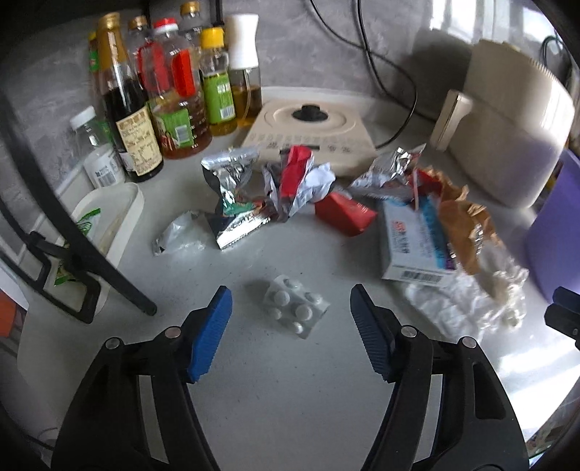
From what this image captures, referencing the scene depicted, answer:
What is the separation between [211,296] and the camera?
165 millimetres

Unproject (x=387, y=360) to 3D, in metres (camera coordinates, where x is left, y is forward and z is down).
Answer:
(-0.035, 0.065, 0.046)

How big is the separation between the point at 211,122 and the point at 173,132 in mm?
78

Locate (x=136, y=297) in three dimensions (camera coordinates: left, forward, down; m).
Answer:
(0.110, 0.129, 0.047)

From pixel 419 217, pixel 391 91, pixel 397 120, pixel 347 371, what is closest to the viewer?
pixel 347 371

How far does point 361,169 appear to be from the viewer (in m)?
0.234

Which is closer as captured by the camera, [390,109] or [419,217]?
[419,217]

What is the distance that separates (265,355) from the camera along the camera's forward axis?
0.137 m

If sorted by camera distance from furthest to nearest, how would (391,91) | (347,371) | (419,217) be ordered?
(391,91) > (419,217) > (347,371)

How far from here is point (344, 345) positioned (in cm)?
14.2

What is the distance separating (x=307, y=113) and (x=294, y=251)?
23.3 centimetres

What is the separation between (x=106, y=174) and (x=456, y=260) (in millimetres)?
419

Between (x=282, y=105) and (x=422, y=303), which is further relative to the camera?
(x=282, y=105)

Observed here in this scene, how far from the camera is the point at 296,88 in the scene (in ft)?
1.199

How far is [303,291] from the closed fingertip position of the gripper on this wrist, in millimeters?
22

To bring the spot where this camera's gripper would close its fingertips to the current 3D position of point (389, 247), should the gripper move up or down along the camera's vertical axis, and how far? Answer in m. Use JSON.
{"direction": "up", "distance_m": 0.024}

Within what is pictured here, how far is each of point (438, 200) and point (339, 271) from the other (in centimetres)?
13.0

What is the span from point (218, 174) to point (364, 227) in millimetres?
132

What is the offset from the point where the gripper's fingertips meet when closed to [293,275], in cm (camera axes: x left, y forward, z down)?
(-0.3, 4.8, -0.1)

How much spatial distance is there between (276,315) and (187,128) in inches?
10.58

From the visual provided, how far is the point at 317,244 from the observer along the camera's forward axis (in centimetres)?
19.9

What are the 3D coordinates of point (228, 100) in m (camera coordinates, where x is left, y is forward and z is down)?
(0.096, 0.299, -0.210)

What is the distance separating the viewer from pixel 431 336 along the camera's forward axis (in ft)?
0.458

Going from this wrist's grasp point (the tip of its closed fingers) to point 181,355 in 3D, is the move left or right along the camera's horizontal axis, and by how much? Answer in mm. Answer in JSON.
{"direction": "left", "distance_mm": 36}

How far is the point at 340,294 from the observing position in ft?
0.549

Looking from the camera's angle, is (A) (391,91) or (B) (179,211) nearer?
(B) (179,211)

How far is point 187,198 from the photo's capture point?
0.785ft
